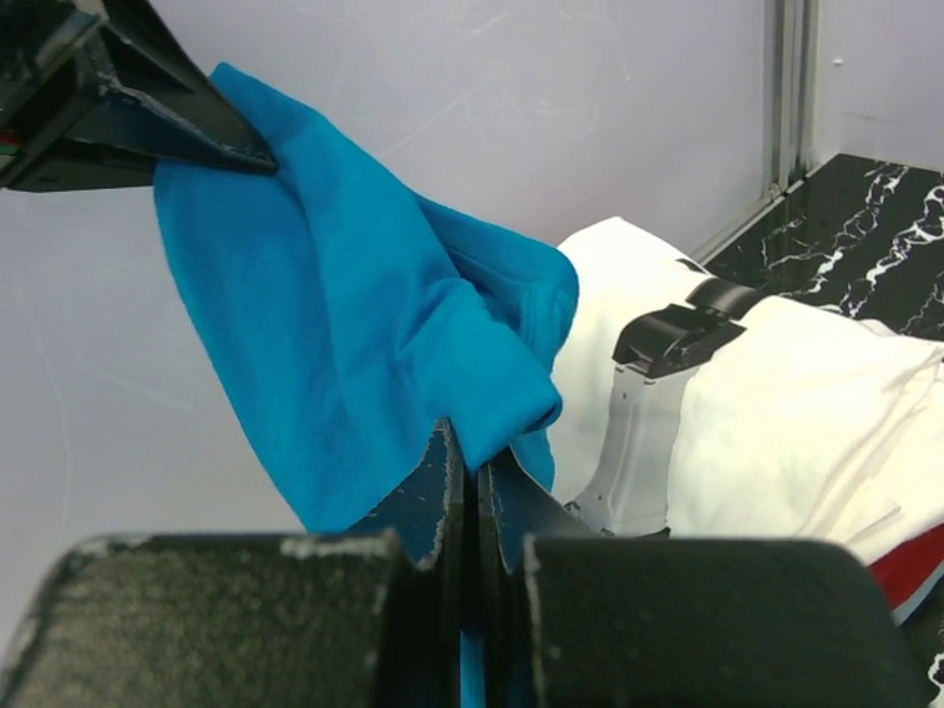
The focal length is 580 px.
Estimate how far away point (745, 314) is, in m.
0.30
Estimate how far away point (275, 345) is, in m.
0.20
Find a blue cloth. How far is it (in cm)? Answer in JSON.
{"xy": [362, 313], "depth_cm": 17.4}
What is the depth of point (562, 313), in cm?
17.1
